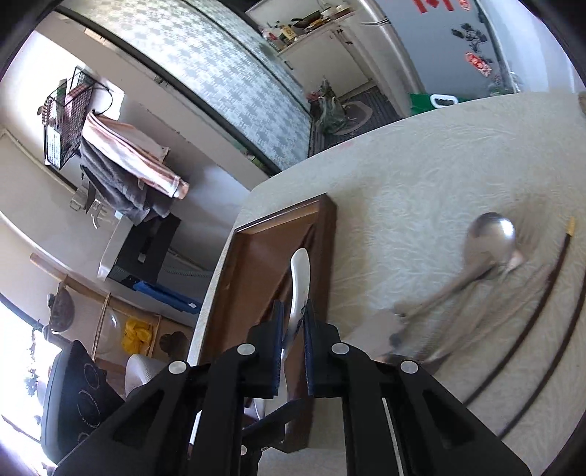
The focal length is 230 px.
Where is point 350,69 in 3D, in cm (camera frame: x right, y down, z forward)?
(49.3, -151.0, 142.7)

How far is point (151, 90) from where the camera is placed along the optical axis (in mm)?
470

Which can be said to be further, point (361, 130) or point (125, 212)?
point (361, 130)

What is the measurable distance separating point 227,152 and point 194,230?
1.459 feet

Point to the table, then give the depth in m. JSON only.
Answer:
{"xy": [421, 175], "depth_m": 0.215}

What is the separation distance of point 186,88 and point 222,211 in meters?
0.534

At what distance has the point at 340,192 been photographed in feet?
0.948

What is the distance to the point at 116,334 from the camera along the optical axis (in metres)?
0.882

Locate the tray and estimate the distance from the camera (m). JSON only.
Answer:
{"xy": [256, 256], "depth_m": 0.322}

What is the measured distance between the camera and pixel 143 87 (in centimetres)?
44.6

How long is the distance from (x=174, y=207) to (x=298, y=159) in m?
0.702

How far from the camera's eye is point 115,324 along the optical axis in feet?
2.901

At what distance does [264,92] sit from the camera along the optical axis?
1109 mm

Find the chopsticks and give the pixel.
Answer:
(538, 309)

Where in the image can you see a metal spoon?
(491, 234)

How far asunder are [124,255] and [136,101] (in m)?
0.557

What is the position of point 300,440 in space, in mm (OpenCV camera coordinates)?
(7, 170, 143)

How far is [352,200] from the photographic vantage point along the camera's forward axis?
0.268 metres

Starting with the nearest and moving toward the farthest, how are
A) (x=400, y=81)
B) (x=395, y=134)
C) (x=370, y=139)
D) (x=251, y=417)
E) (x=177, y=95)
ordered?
(x=251, y=417) < (x=395, y=134) < (x=370, y=139) < (x=177, y=95) < (x=400, y=81)

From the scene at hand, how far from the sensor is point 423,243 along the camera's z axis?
18.2cm
